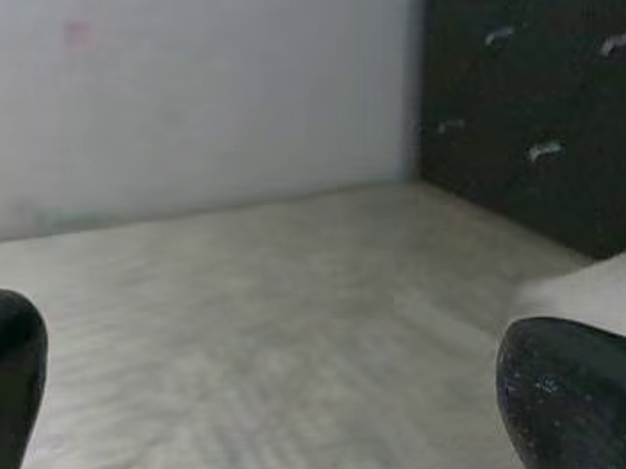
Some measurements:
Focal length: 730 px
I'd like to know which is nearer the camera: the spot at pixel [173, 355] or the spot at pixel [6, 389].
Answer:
The spot at pixel [6, 389].
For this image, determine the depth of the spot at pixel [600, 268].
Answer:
0.896 m.
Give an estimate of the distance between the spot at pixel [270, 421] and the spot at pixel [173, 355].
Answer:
0.199 m.
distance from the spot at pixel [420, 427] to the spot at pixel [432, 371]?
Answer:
0.124 m.
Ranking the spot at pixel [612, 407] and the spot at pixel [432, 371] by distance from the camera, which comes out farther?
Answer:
The spot at pixel [432, 371].
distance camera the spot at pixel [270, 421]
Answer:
0.818 m.
